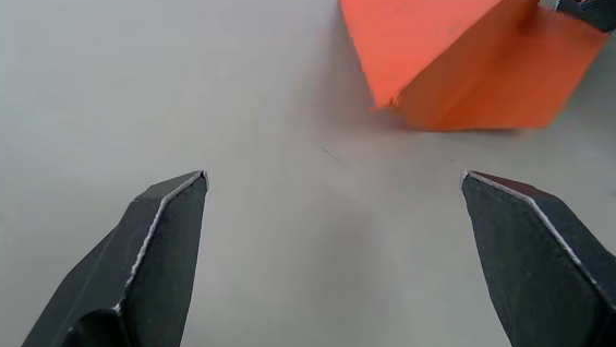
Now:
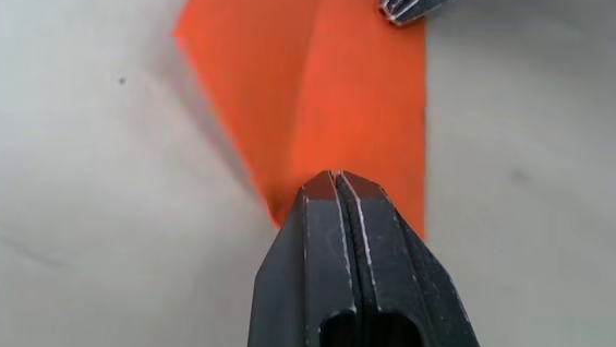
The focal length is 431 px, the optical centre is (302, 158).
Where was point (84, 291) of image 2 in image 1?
[337, 188]
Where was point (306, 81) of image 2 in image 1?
[483, 97]
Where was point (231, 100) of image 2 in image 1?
[435, 98]
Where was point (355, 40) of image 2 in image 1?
[513, 80]
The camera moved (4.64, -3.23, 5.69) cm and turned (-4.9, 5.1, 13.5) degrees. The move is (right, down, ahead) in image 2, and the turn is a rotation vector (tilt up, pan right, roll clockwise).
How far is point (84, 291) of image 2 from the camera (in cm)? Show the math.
In image 1: (337, 188)
Lens distortion: small
Corrected for the turn = (337, 188) rotated by (4.9, -5.1, -13.5) degrees = (301, 147)
Parallax in x = 301 - 84 = 217 px
Pixels from centre = 301 - 302 = -1 px
Depth = (focal length · move right - pixels from centre · move ahead) / parallax = (431 · 4.64 - (-1) · 5.69) / 217 = (1999.84 - (-5.69)) / 217 = 2005.53 / 217 = 9.2 cm
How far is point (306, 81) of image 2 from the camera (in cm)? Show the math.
In image 1: (483, 97)
Lens distortion: small
Corrected for the turn = (483, 97) rotated by (4.9, -5.1, -13.5) degrees = (420, 26)
Parallax in x = 420 - 306 = 114 px
Pixels from centre = 420 - 302 = 118 px
Depth = (focal length · move right - pixels from centre · move ahead) / parallax = (431 · 4.64 - 118 · 5.69) / 114 = (1999.84 - 671.42) / 114 = 1328.42 / 114 = 11.7 cm
